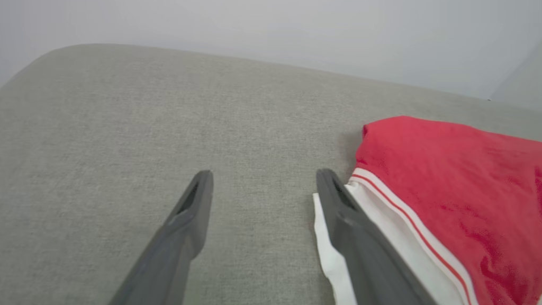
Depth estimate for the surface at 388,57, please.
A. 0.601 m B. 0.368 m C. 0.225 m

A

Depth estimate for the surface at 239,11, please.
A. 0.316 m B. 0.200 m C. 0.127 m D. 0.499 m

D

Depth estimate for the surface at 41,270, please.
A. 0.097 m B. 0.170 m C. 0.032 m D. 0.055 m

B

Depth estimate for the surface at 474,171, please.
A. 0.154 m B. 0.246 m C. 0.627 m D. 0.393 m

B

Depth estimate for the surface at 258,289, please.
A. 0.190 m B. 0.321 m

A

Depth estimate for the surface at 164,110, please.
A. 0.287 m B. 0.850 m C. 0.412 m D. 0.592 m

A

